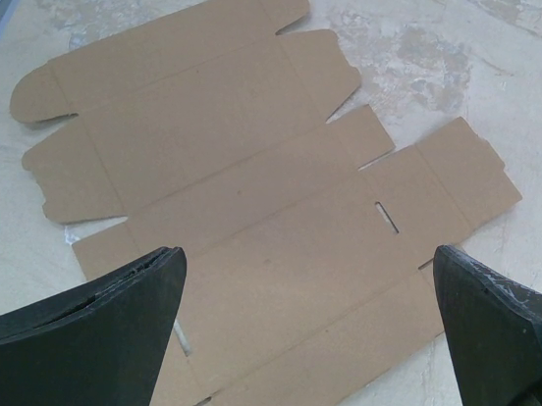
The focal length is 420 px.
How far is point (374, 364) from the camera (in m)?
0.308
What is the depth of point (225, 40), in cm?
36.1
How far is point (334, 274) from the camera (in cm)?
32.2
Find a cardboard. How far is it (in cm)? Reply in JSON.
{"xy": [199, 150], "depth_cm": 33.2}
